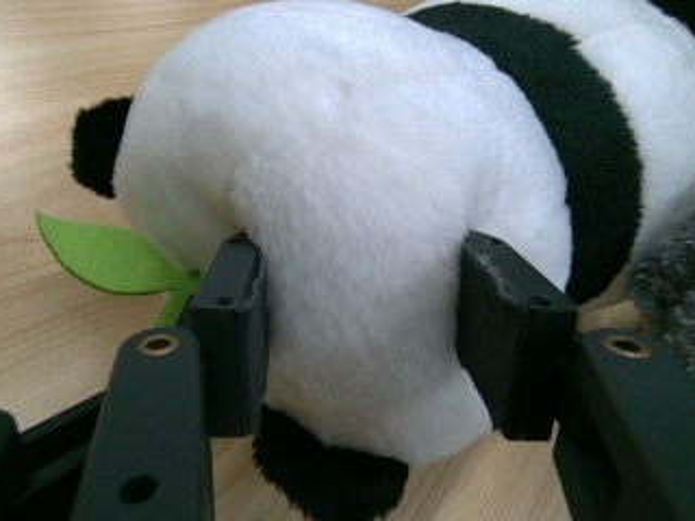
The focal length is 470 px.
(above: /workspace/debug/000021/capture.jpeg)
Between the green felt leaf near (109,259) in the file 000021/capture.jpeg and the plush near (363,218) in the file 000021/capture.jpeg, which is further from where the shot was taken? the green felt leaf
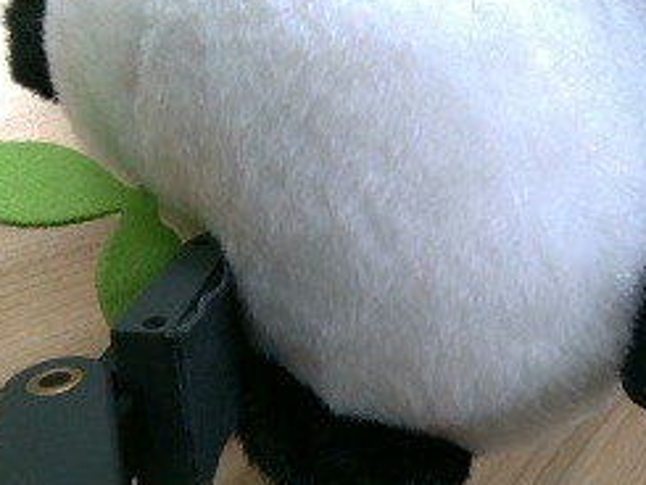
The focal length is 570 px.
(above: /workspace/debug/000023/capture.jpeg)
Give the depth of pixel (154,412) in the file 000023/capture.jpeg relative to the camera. 7.2cm
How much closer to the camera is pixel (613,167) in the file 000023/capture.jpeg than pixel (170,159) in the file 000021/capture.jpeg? 2.4cm
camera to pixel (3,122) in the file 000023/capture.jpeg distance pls 18.3cm
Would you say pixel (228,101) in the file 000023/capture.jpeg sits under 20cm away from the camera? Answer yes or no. yes
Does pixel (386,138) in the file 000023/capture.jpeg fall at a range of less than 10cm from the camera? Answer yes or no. yes
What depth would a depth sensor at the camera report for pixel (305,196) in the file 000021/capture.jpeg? 8.8cm
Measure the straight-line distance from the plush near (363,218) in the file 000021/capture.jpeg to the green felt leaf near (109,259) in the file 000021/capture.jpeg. 6.5cm
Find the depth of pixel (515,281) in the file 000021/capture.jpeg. 7.8cm
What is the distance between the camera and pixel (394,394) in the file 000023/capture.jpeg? 7.7cm
